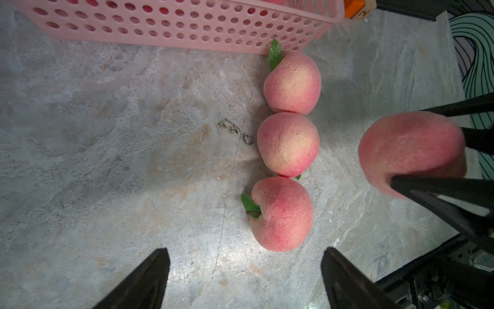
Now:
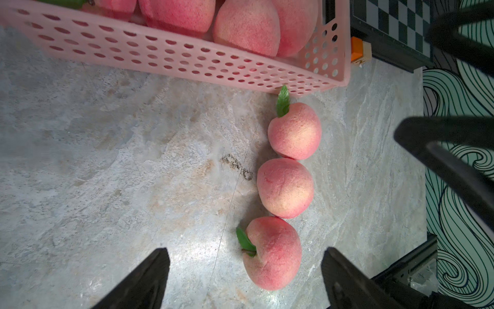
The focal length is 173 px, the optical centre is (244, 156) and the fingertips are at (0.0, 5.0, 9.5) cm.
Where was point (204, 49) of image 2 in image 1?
out of view
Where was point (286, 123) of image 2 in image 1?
[278, 72]
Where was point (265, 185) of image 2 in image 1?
[264, 141]
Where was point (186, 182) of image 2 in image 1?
[184, 147]
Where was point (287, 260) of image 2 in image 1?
[293, 212]
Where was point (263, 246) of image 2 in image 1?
[266, 201]
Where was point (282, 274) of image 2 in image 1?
[289, 229]
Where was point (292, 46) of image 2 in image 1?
out of view
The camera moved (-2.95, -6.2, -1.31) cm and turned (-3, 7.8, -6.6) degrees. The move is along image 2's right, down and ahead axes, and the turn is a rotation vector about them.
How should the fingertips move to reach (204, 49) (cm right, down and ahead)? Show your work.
Same point in image 1: out of view, so can't triangulate
Estimated depth ≈ 15.1 cm
Right of the camera ≈ -3.5 cm
Down from the camera ≈ -8.8 cm
From the fingertips = (right, down, depth) - fingertips = (-3.5, -8.8, 15.1) - (0.0, 5.0, 9.5) = (-3.5, -13.8, 5.6) cm
If I closed now, would that point be between the fingertips? no
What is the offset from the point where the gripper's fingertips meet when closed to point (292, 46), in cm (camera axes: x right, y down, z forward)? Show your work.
Same point in image 1: out of view, so can't triangulate
Estimated depth ≈ 22.8 cm
Right of the camera ≈ 6.4 cm
Down from the camera ≈ -13.6 cm
From the fingertips = (right, down, depth) - fingertips = (6.4, -13.6, 22.8) - (0.0, 5.0, 9.5) = (6.4, -18.6, 13.3) cm
If I closed now, would that point be between the fingertips? no
